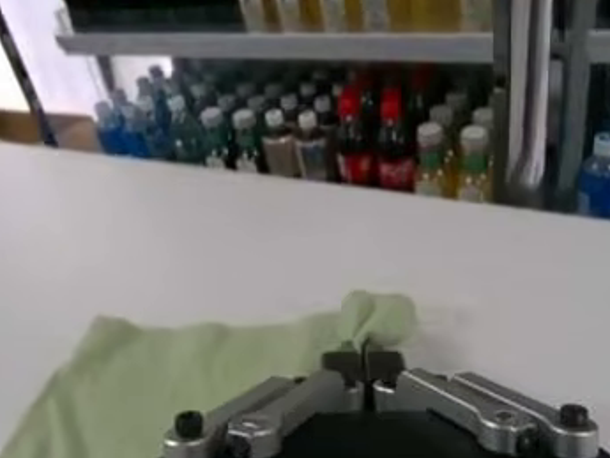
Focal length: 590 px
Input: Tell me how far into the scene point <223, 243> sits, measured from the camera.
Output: 32.9 cm
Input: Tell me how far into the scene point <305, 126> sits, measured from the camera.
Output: 99.2 cm
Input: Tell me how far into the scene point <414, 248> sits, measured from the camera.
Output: 29.0 cm
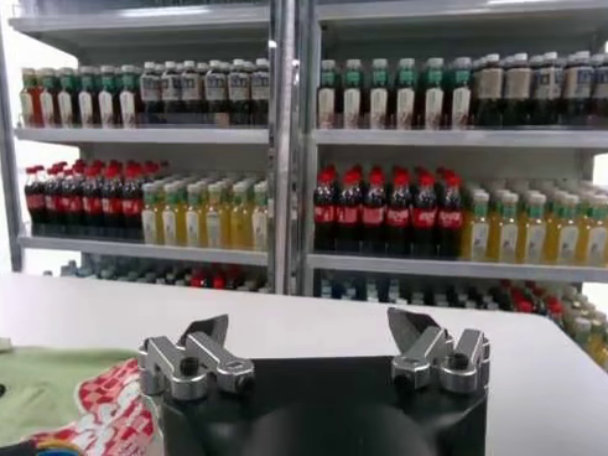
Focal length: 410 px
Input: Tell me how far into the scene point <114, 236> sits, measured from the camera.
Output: 132.8 cm
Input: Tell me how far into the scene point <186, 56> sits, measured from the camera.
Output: 149.7 cm
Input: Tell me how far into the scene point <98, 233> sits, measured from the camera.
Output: 133.4 cm
